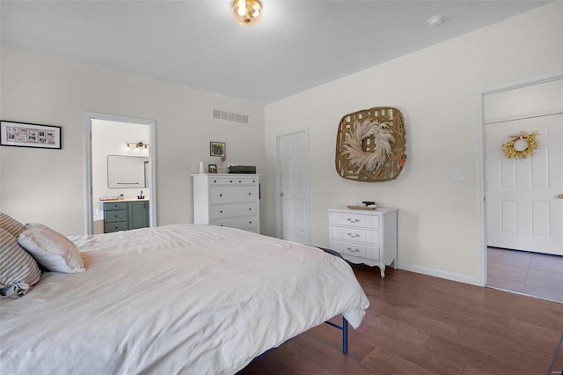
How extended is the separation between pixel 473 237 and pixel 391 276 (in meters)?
0.93

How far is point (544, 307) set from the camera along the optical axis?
218cm

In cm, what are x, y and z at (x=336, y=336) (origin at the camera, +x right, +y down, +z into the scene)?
(38, 104, 183)

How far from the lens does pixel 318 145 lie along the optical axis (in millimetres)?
4082

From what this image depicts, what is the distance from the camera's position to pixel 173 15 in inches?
90.7

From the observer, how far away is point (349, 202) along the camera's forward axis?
370cm

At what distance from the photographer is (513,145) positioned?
398 cm

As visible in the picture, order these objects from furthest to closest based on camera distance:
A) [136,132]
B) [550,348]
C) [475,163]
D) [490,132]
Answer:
[136,132]
[490,132]
[475,163]
[550,348]

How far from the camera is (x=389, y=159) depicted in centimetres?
322

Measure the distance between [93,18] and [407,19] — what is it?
2.84 m

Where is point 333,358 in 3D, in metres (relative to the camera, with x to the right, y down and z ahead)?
(0.32, 1.05, 1.60)

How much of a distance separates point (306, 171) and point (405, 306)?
2.49 m

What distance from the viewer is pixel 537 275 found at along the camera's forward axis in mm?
2928

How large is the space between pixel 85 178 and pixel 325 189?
3.17 m

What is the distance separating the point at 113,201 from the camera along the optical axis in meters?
4.67

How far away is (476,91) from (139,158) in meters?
5.68

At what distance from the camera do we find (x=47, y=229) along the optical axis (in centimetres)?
138

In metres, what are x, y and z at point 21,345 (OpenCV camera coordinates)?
(-0.70, 0.43, 0.70)

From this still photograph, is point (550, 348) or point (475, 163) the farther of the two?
point (475, 163)

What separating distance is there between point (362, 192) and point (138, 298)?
10.2ft

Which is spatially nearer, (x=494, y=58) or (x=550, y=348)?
(x=550, y=348)

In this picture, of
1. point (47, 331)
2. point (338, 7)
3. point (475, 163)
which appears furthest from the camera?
point (475, 163)

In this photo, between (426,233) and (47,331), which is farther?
(426,233)
